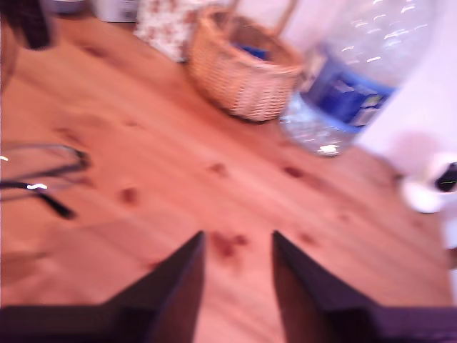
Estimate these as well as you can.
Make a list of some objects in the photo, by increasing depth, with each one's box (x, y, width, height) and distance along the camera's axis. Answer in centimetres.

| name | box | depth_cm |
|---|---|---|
| eyeglasses | [0, 144, 91, 75] | 38.4 |
| clear plastic water bottle | [281, 0, 157, 156] | 51.3 |
| wicker basket | [189, 0, 114, 121] | 56.7 |
| white and black object | [401, 153, 56, 60] | 62.7 |
| white patterned box | [134, 0, 76, 61] | 64.5 |
| blue object | [233, 44, 34, 16] | 67.2 |

